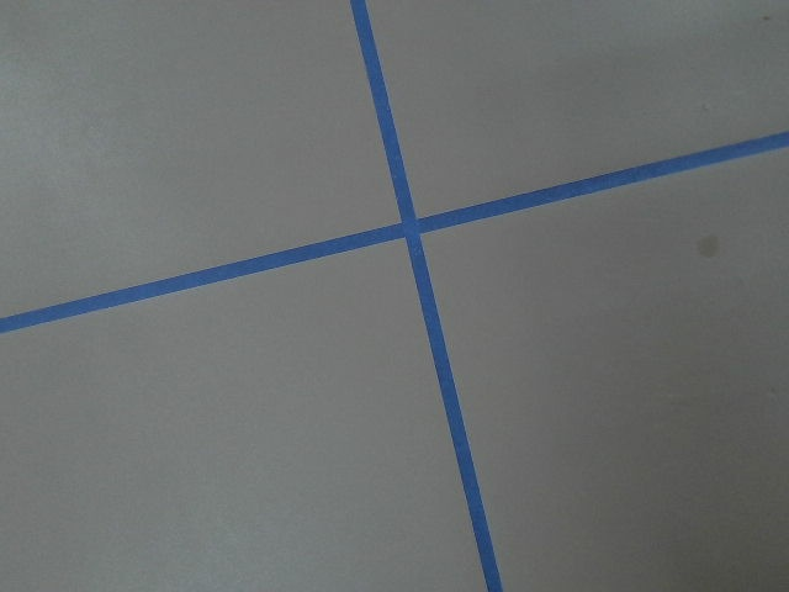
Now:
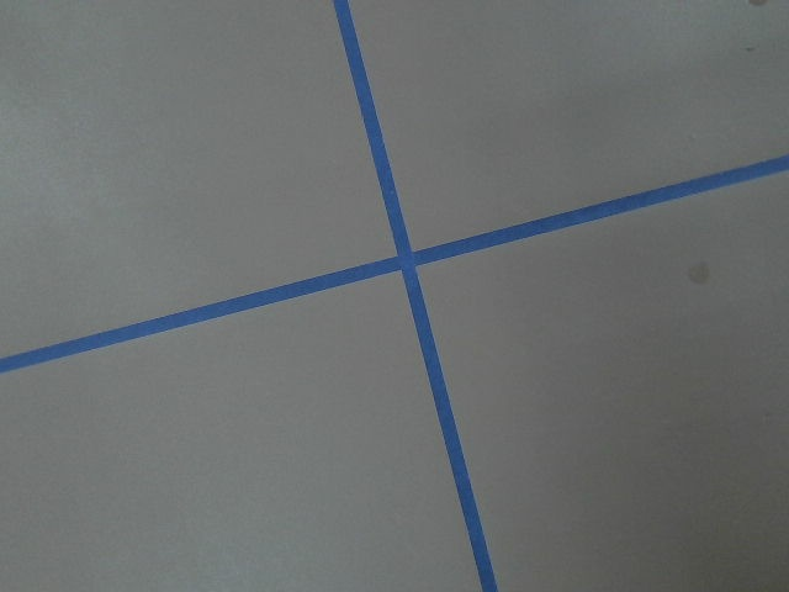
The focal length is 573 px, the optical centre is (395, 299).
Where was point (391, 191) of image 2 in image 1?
[396, 156]
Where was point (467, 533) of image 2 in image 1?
[467, 504]
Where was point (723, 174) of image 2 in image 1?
[735, 146]
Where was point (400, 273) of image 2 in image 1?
[403, 240]
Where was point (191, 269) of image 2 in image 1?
[190, 232]
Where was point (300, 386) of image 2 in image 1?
[300, 354]
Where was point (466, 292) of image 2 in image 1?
[471, 261]
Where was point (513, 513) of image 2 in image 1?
[513, 485]
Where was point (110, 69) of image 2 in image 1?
[109, 24]
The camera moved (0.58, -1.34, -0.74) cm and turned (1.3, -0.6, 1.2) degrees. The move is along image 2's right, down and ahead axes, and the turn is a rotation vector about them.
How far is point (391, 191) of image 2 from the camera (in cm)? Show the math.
Match in image 1: (396, 156)
Lens distortion: small
Corrected for the turn = (396, 156) rotated by (-1.3, 0.6, -1.2) degrees = (399, 170)
Disparity in y = 170 - 191 = -21 px
Pixels from centre = 170 - 299 = -129 px
Depth = (focal length × move down - pixels from centre × move ahead) / disparity = (573 × (-1.34) - (-129) × (-0.74)) / (-21) = (-767.82 - 95.46) / (-21) = -863.28 / (-21) = 41.1 cm
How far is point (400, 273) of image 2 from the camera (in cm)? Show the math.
Match in image 1: (403, 240)
Lens distortion: small
Corrected for the turn = (403, 240) rotated by (-1.3, 0.6, -1.2) degrees = (408, 253)
Disparity in y = 253 - 273 = -20 px
Pixels from centre = 253 - 299 = -46 px
Depth = (focal length × move down - pixels from centre × move ahead) / disparity = (573 × (-1.34) - (-46) × (-0.74)) / (-20) = (-767.82 - 34.04) / (-20) = -801.86 / (-20) = 40.1 cm
